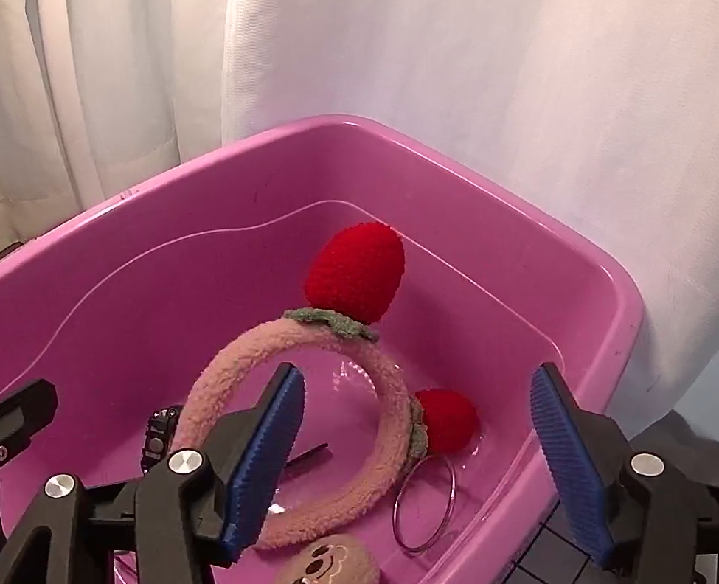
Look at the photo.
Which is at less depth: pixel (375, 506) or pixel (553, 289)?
Pixel (553, 289).

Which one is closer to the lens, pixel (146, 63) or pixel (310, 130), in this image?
Pixel (310, 130).

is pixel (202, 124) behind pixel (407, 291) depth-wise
Yes.

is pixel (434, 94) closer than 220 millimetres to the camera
No.

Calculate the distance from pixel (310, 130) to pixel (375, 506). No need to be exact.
267 millimetres.

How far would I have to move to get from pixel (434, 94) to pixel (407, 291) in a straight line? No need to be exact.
144 millimetres.

